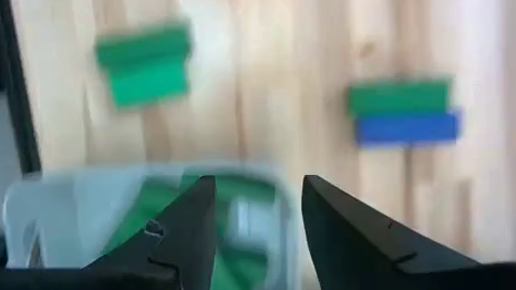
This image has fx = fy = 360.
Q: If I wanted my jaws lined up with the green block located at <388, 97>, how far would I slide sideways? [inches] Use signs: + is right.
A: 4.2
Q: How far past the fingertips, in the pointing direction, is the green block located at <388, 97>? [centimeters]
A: 16.7
